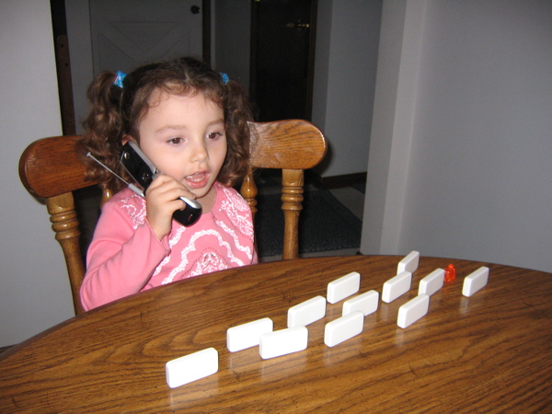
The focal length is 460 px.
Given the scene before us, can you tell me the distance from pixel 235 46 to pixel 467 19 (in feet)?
11.2

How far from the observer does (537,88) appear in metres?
1.43

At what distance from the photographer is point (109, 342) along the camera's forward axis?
56 centimetres

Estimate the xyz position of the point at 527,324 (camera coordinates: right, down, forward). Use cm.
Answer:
(35, 16, 63)

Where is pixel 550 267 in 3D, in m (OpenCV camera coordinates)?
(0.86, 0.19, 1.43)

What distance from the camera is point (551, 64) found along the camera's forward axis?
138cm

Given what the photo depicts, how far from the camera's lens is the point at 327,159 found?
362 centimetres

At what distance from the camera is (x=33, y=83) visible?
4.58ft

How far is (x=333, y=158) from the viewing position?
366 cm

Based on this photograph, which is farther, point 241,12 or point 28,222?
point 241,12

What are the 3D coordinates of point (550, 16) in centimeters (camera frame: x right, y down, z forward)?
(83, -57, 137)

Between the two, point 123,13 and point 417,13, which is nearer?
point 417,13

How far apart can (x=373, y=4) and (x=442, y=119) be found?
1.85m

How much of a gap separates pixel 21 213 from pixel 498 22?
5.66ft

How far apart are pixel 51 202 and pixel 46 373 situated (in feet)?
1.38

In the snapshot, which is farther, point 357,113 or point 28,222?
point 357,113

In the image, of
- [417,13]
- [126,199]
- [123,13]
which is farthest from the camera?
[123,13]

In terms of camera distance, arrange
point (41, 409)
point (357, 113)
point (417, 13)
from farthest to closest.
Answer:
1. point (357, 113)
2. point (417, 13)
3. point (41, 409)

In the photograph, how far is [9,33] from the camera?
52.6 inches

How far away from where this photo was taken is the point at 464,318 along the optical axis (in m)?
0.64

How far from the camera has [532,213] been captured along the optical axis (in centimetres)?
148

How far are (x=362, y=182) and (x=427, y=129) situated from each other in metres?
1.90

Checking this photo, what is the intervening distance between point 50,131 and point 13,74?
7.6 inches
